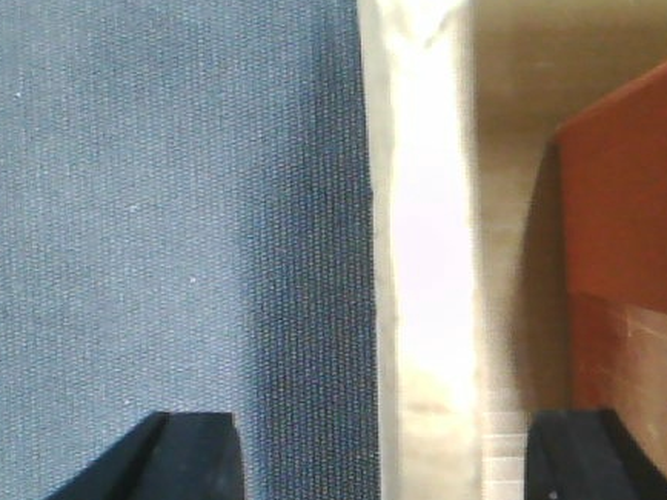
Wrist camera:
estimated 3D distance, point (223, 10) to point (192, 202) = 0.066 metres
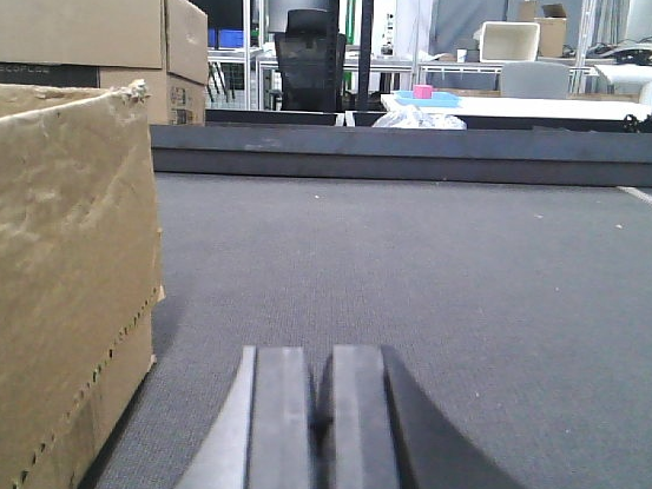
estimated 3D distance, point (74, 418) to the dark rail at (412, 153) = 0.831 metres
